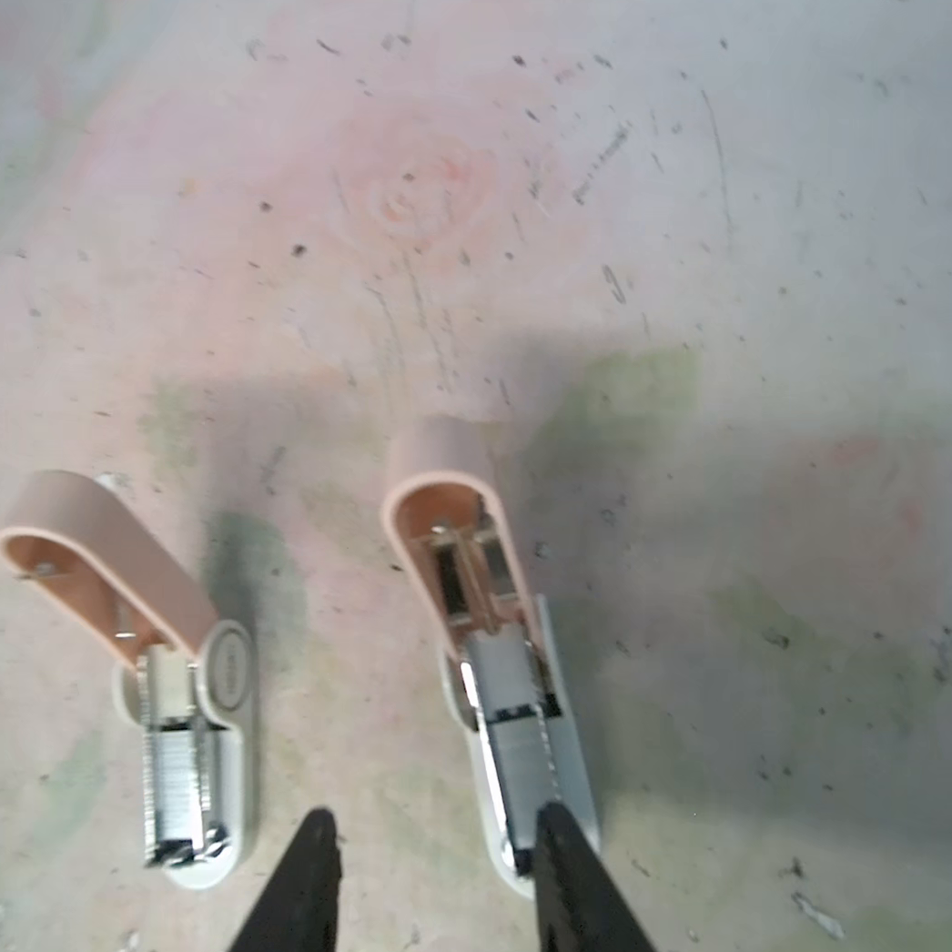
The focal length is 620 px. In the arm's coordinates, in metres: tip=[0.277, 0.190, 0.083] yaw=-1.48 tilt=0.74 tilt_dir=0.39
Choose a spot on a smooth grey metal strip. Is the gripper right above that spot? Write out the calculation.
Smooth grey metal strip: at (518, 754)
Going straight down, the gripper lands at: (481, 769)
Gap right in the image: about 0.008 m
Gap up in the image: about 0.003 m
Image right, in the arm's axes = (cos(yaw), sin(yaw)) = (cos(-1.48), sin(-1.48)) = (0.091, -0.996)
Image up, in the arm's axes = (-sin(yaw), cos(yaw)) = (0.996, 0.091)
Move = gap right * image right + gap up * image up = 0.008 * (0.091, -0.996) + 0.003 * (0.996, 0.091) = (0.004, -0.008) m
Target = tip + move = (0.277, 0.190) + (0.004, -0.008) = (0.281, 0.182) m
Distance to move = sqrt(0.004^2 + (-0.008)^2) = 0.009 m
Lined up (within 0.02 m)? 0.009 < 0.02, so yes
